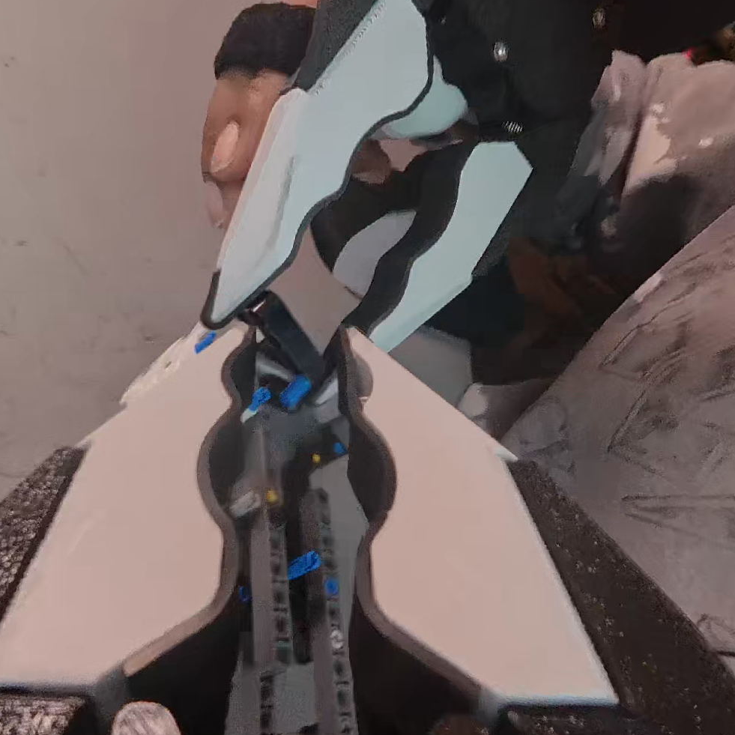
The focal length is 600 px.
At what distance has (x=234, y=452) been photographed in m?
0.10

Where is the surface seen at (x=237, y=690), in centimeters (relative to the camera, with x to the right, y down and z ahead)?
(-4.8, 11.6, 20.4)

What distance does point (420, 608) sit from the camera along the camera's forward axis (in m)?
0.07

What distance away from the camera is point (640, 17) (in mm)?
208

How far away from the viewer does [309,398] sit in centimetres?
17.9

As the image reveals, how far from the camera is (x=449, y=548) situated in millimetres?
80

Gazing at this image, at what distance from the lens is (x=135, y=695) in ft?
0.20

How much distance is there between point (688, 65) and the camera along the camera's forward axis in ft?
1.27

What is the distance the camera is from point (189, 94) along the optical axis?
0.37m

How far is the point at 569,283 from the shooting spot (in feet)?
1.41

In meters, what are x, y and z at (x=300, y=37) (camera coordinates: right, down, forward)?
(-0.022, -0.093, 0.175)
